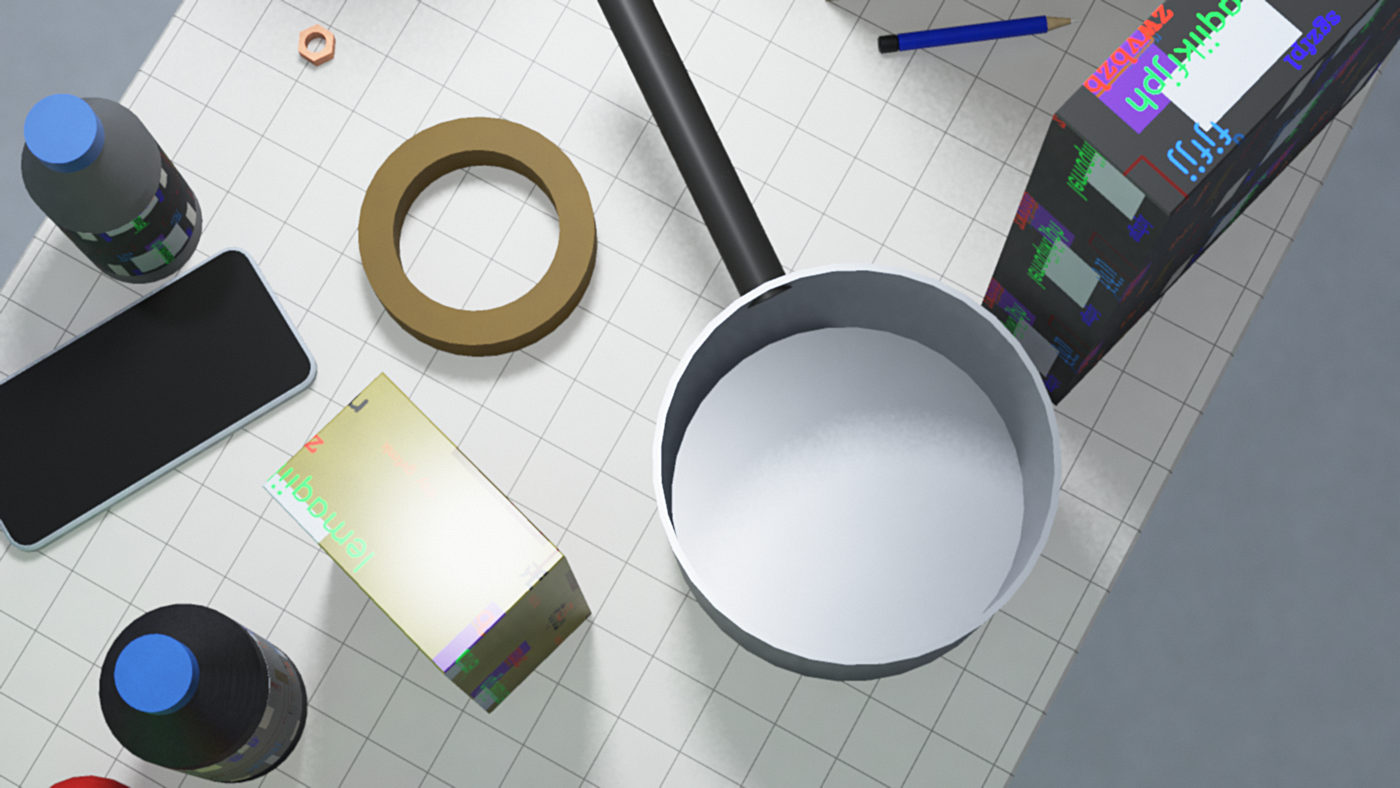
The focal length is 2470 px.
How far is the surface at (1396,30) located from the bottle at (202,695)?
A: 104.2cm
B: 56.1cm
B: 56.1cm

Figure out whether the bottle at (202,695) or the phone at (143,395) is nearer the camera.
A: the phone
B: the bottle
B: the bottle

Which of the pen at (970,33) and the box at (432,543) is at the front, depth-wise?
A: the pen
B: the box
B: the box

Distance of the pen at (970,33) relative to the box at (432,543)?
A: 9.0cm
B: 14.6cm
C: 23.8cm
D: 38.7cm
D: 38.7cm

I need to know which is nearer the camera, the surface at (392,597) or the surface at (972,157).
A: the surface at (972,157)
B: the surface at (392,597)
B: the surface at (392,597)

